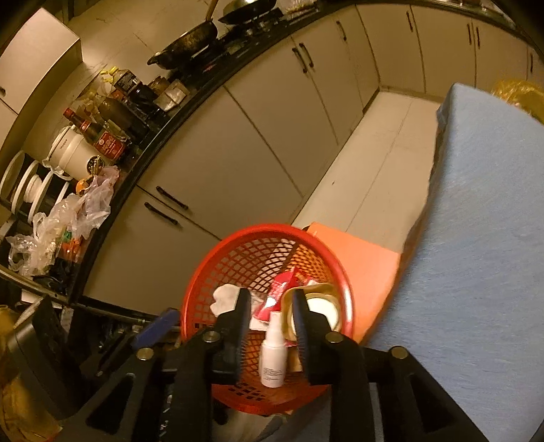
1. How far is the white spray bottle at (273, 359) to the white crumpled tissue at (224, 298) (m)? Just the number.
0.095
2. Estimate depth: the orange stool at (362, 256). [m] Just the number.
0.344
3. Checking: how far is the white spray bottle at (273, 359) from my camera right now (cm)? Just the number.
20.6
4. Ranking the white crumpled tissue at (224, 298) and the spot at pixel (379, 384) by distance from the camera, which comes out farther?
white crumpled tissue at (224, 298)
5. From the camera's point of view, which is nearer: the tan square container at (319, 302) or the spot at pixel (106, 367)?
spot at pixel (106, 367)
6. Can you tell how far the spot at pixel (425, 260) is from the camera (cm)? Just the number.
15.3
